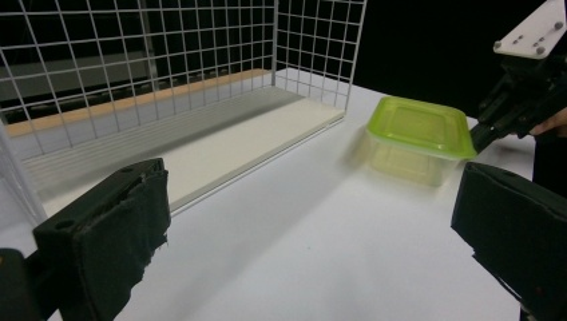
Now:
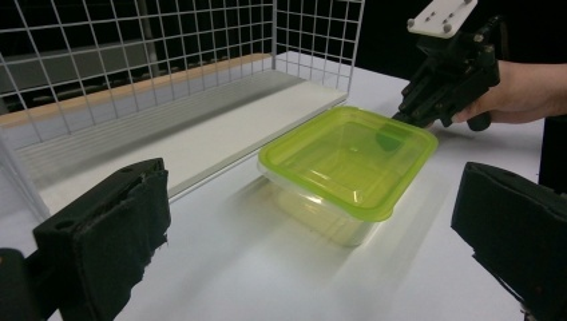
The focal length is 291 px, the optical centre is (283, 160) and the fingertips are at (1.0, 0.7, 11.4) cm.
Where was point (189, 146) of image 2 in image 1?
[190, 160]
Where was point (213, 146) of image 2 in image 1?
[214, 161]
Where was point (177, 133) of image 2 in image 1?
[178, 147]
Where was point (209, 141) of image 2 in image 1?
[210, 155]
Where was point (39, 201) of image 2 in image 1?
[42, 213]
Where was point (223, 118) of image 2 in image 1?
[224, 133]
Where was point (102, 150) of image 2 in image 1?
[103, 164]
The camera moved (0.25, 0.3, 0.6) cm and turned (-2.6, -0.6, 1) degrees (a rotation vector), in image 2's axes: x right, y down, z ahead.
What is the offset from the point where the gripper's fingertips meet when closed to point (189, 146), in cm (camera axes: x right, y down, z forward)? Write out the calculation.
Same point in image 1: (190, 160)
Lens distortion: small
With the camera's turn undone = (190, 160) rotated by (2.6, 0.6, -1) degrees = (193, 148)
Parallax in x = 193 − 189 = 4 px, too small to triangulate
Estimated depth ≈ 30.3 cm
Right of the camera = (x − centre x) × depth ÷ focal length = (189 − 283) × 30.3 ÷ 291 = -9.8 cm
Down from the camera = (y − centre y) × depth ÷ focal length = (146 − 160) × 30.3 ÷ 291 = -1.5 cm
From the fingertips = (right, down, depth) − fingertips = (-9.8, -1.5, 30.3) − (1.0, 0.7, 11.4) = (-10.8, -2.2, 18.9) cm
If I closed now, would that point be between the fingertips? no
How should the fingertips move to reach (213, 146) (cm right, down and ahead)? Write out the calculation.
Same point in image 1: (214, 161)
Lens distortion: small
With the camera's turn undone = (214, 161) rotated by (2.6, 0.6, -1) degrees = (217, 149)
Parallax in x = 217 − 213 = 4 px, too small to triangulate
Estimated depth ≈ 30.6 cm
Right of the camera = (x − centre x) × depth ÷ focal length = (213 − 283) × 30.6 ÷ 291 = -7.4 cm
Down from the camera = (y − centre y) × depth ÷ focal length = (146 − 160) × 30.6 ÷ 291 = -1.5 cm
From the fingertips = (right, down, depth) − fingertips = (-7.4, -1.5, 30.6) − (1.0, 0.7, 11.4) = (-8.4, -2.2, 19.2) cm
If I closed now, would that point be between the fingertips? no
